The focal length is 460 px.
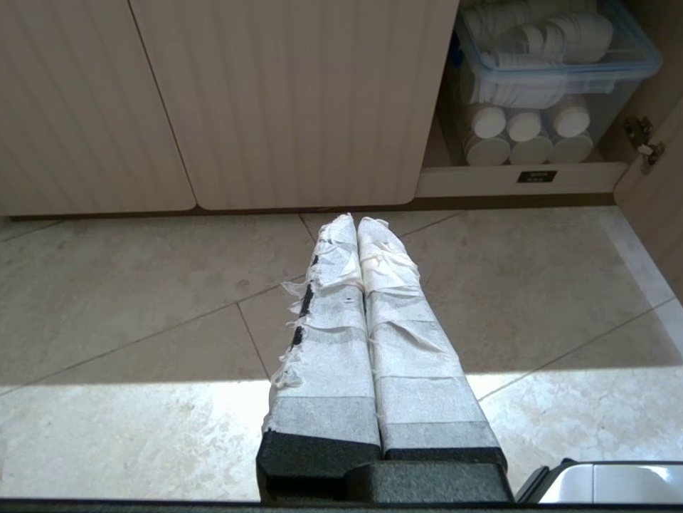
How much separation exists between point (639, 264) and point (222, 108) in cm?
83.4

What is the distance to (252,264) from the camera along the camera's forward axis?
0.903m

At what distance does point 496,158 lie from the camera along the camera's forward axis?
3.057ft

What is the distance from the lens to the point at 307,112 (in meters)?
0.739

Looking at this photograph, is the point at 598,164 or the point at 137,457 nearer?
the point at 137,457

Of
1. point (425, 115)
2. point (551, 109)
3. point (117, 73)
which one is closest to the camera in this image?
point (117, 73)

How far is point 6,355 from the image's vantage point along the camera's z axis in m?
0.772

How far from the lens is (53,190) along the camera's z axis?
2.762 ft

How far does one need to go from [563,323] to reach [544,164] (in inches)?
12.07

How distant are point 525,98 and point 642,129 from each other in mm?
243

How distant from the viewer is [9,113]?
0.694 m

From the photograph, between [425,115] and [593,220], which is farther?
[593,220]

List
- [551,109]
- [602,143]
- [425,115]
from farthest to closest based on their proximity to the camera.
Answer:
[602,143], [551,109], [425,115]

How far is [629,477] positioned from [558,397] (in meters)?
0.318

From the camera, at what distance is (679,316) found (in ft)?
2.825

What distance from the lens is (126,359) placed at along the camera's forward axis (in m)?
0.777

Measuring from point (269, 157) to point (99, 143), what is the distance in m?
0.285

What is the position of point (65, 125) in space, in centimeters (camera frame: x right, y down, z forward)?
(-44.3, -21.0, 71.9)

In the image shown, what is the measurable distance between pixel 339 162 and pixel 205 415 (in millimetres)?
485

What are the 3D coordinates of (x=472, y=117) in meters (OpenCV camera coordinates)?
(0.238, -0.253, 0.861)

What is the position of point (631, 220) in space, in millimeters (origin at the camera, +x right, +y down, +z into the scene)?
(560, -69, 919)

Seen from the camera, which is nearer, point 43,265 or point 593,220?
point 43,265

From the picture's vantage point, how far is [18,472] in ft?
2.188
